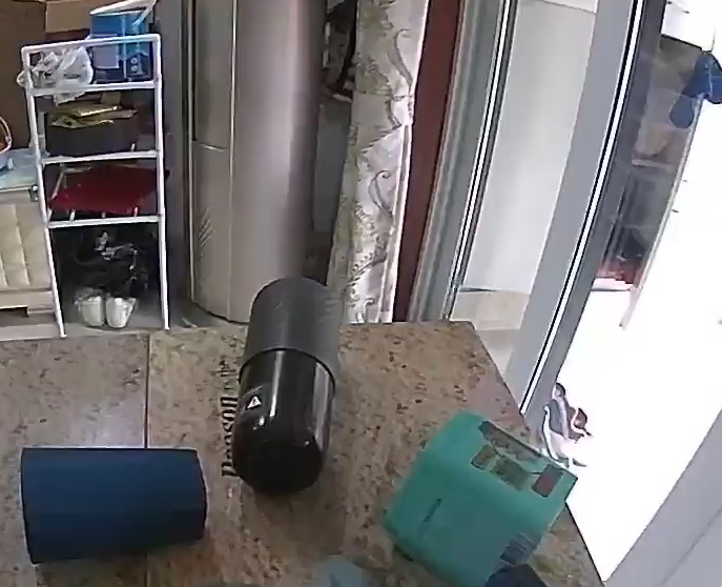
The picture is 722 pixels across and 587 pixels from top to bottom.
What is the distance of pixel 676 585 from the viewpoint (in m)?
0.838

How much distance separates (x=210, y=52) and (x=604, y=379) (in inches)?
57.98

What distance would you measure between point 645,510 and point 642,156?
3.411 feet

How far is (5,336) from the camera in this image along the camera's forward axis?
5.456ft

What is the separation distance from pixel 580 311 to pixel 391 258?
1.984 ft

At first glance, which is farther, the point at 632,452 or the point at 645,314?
the point at 645,314

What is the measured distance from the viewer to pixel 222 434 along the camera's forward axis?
0.488 m

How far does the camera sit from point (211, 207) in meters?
1.668

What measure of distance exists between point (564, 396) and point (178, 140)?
113.9 centimetres

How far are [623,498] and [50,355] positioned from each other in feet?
4.859

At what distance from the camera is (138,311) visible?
178.3 centimetres

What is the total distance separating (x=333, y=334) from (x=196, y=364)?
13.0cm

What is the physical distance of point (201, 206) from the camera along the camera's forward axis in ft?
5.514

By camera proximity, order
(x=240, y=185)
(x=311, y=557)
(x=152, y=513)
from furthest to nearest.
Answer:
(x=240, y=185) > (x=311, y=557) > (x=152, y=513)

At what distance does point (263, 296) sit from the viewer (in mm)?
542

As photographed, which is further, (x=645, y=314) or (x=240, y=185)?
(x=645, y=314)

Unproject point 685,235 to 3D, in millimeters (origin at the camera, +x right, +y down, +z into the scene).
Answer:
(1080, -221, 1934)

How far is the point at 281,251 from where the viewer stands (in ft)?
5.761

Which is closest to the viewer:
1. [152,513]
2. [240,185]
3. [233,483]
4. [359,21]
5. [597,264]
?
[152,513]

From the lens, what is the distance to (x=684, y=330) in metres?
2.286

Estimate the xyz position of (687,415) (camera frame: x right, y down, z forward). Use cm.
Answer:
(108.0, 34.2, 188.0)

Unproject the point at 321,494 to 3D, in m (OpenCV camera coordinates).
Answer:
(-0.027, 0.145, 0.453)
